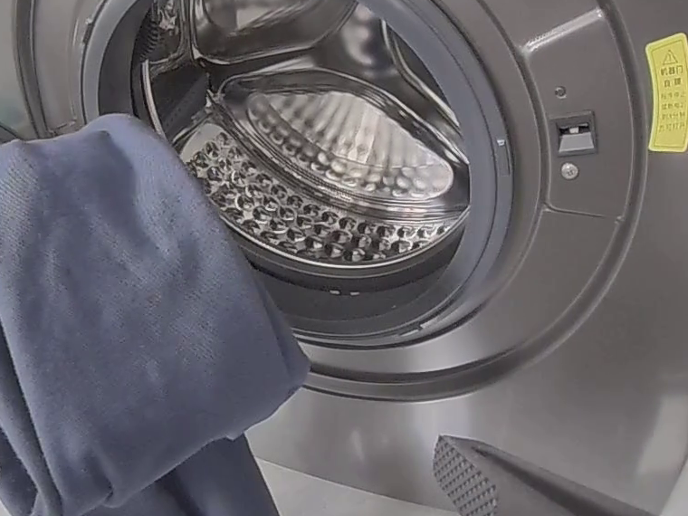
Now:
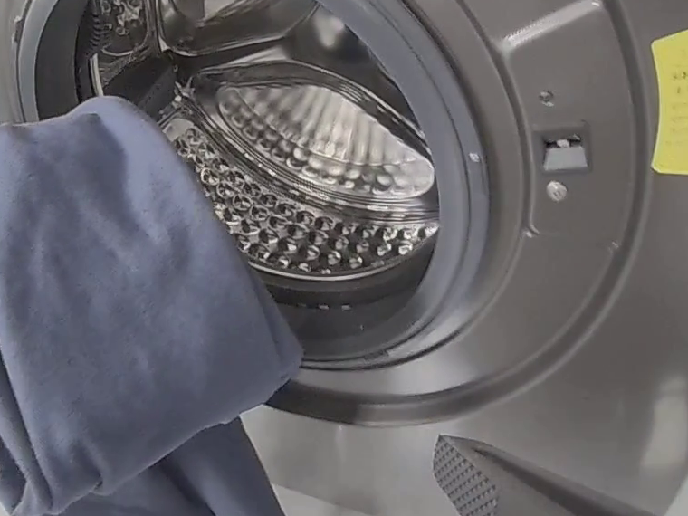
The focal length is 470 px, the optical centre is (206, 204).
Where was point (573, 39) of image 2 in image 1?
[581, 44]
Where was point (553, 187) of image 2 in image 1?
[567, 168]
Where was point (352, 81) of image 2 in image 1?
[376, 87]
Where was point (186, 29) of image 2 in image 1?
[218, 39]
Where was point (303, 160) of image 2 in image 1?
[327, 164]
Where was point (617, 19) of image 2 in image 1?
[617, 28]
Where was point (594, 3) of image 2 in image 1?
[598, 14]
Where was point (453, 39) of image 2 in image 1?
[482, 42]
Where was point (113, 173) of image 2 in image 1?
moved
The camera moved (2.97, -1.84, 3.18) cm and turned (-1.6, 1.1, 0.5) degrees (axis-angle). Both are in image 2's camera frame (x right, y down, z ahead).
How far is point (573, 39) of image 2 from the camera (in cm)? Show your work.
In image 1: (581, 44)
Lens distortion: too large to triangulate
Depth by eye ≈ 13.5 cm
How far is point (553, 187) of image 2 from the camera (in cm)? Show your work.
In image 1: (567, 168)
Lens distortion: too large to triangulate
Depth by eye ≈ 17.0 cm
